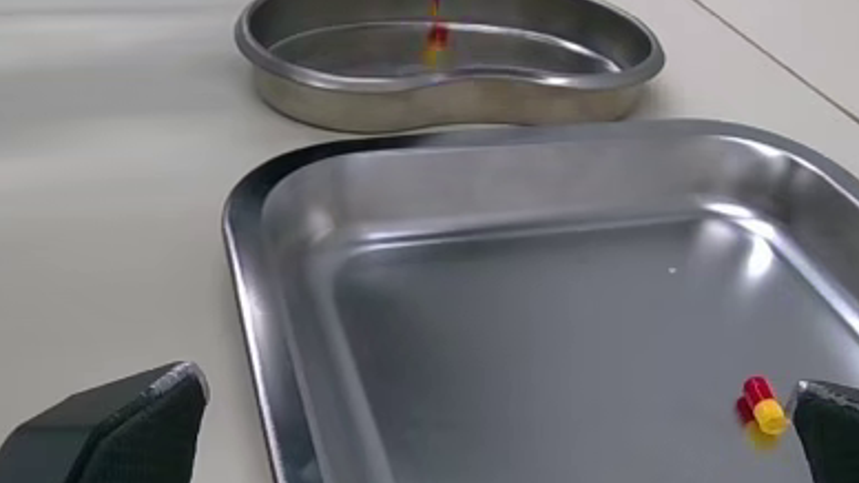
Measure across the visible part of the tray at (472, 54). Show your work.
Physical span ≈ 17.1 cm
Edge pixels: (244, 54), (663, 54)
Span in pixels = 663 - 244 = 419 px
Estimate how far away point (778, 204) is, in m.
0.306
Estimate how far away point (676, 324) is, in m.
0.266
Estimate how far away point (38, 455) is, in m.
0.071
